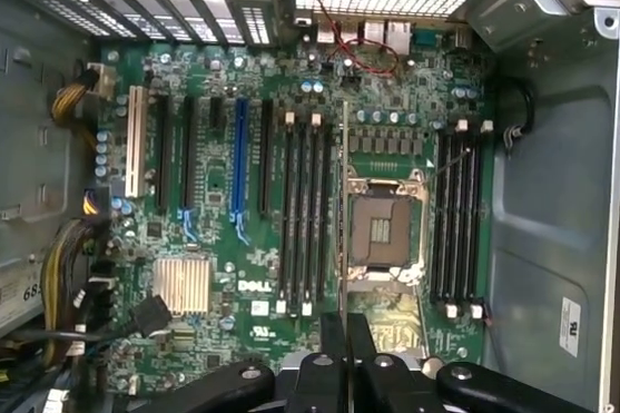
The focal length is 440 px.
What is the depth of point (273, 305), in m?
0.357
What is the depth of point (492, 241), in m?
0.357
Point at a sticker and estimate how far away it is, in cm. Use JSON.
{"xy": [568, 325], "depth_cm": 25.5}
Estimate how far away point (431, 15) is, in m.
0.318
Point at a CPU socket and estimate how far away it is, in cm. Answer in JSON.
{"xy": [382, 229], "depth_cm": 35.8}
